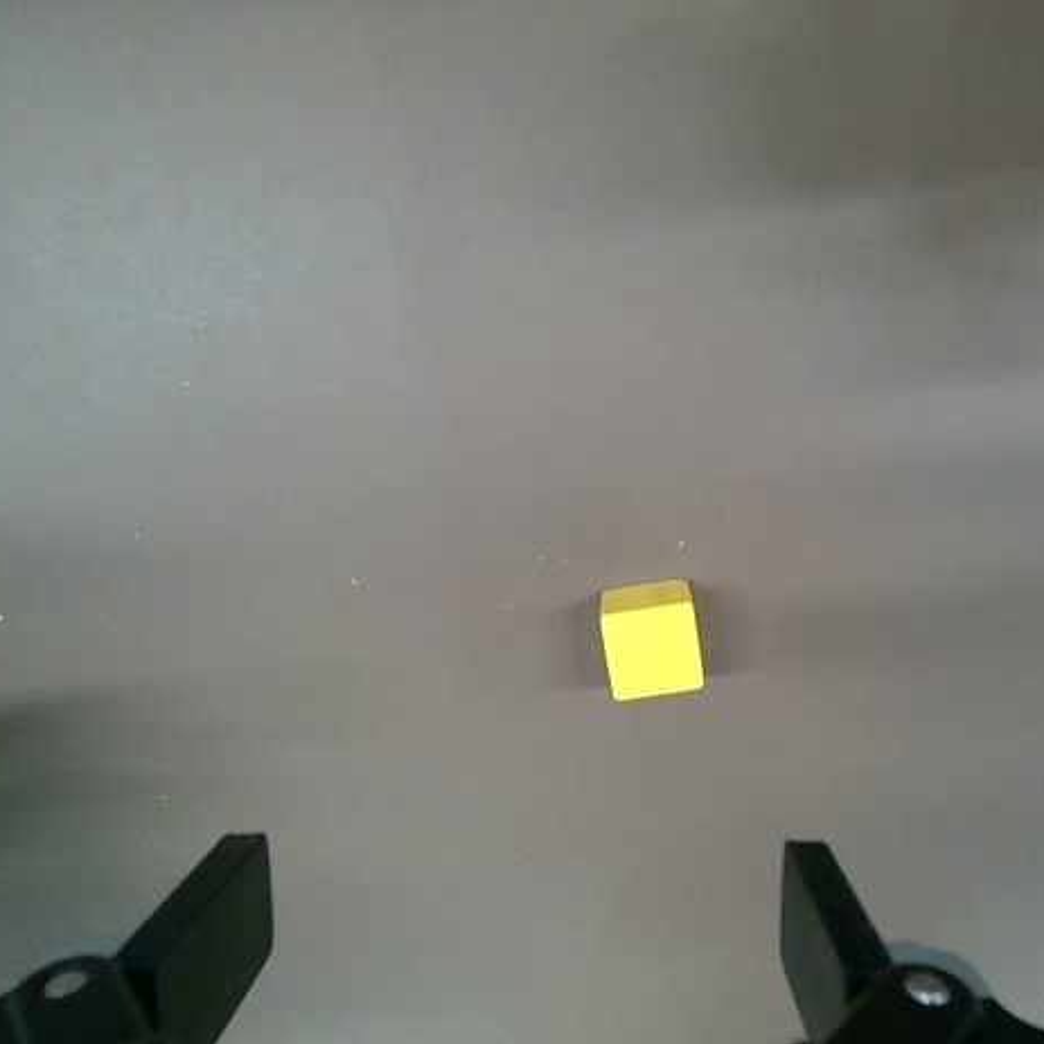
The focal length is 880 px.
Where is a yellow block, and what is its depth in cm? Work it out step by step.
Location: (648, 621)
Opposite edges: (642, 584), (659, 693)
Size in pixels = sqrt((659 - 642)^2 + (693 - 584)^2) = 110 px
Physical size ≈ 6.1 cm
Distance = focal length * physical size / size in pixels = 880 * 6.1 / 110 = 48.8 cm
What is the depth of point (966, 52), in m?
0.43
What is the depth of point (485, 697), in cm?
52.0
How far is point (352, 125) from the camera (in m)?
0.45
